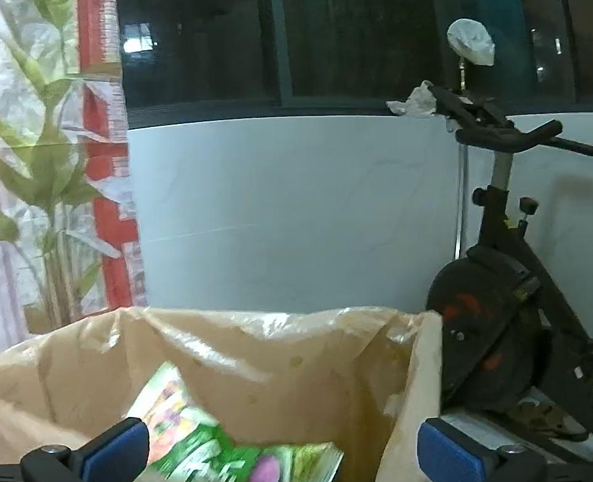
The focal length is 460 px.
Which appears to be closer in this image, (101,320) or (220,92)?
(101,320)

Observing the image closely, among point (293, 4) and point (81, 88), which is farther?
point (293, 4)

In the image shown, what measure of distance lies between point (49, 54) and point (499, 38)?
5.044ft

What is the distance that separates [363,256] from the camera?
4.841 feet

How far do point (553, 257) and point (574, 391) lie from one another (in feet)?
1.608

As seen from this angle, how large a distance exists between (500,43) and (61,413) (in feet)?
5.906

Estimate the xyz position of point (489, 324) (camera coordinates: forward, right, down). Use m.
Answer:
(1.232, 0.554, 0.226)

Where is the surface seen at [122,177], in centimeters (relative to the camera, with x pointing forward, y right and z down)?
(86.7, -34.0, -13.3)

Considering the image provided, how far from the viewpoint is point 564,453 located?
1113mm

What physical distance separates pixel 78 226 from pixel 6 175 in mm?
177

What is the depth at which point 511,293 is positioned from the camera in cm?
114.0

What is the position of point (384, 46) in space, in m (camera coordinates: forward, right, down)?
(1.617, 0.329, -0.737)

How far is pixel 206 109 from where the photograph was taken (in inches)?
51.92

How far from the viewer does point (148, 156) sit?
1157mm

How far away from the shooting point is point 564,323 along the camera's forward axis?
1007mm

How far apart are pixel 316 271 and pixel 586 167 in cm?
88.8

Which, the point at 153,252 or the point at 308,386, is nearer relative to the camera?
the point at 308,386

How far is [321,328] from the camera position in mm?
337

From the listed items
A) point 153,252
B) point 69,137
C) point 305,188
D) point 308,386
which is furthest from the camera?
point 305,188

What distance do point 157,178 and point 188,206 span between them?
11.3cm

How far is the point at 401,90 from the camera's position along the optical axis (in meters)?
1.635

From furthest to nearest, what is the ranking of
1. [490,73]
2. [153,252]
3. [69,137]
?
[490,73] → [153,252] → [69,137]

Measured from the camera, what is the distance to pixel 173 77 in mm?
1340
